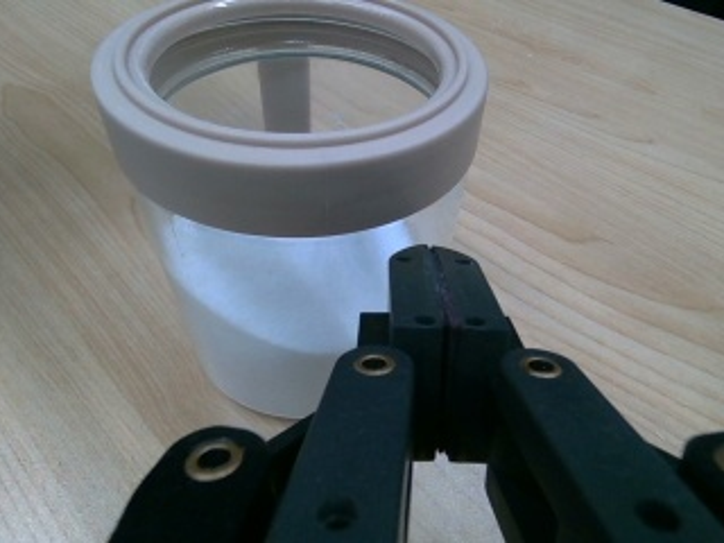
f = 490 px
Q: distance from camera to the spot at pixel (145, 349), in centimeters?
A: 16.0 centimeters
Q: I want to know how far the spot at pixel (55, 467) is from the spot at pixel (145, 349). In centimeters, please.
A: 4.0 centimeters
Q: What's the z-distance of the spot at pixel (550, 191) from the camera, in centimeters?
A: 22.4 centimeters
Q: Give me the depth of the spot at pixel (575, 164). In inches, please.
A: 9.4 inches
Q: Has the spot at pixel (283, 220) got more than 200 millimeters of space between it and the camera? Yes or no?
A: no
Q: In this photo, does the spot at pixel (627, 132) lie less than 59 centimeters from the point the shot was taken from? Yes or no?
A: yes
